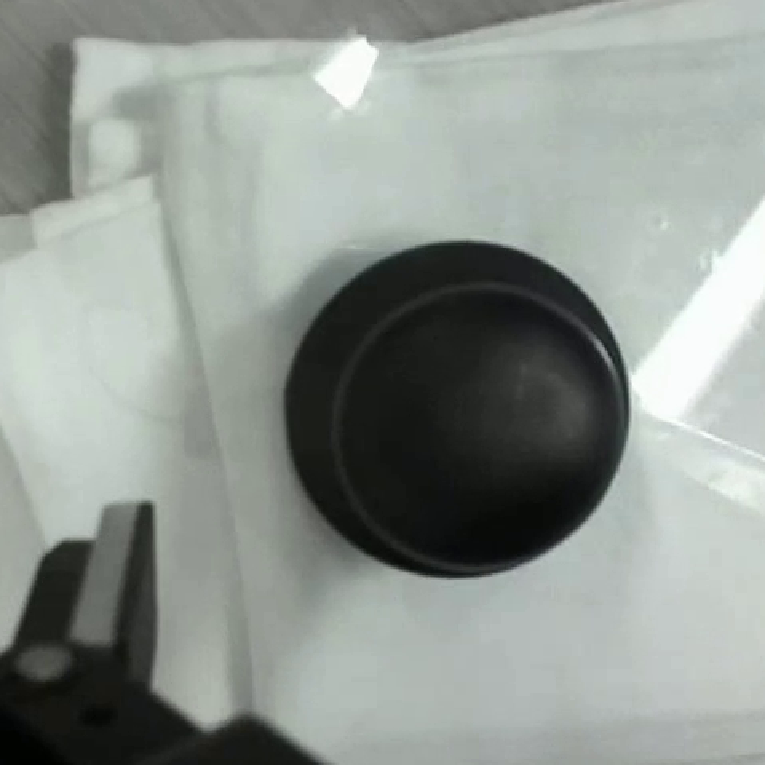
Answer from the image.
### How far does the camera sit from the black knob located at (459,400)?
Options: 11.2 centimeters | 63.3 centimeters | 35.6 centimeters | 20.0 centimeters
20.0 centimeters

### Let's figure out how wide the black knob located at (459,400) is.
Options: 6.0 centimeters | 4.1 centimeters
6.0 centimeters

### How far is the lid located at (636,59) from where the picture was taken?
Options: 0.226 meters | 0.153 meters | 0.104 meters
0.226 meters

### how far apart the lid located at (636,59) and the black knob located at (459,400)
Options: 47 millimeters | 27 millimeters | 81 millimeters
81 millimeters

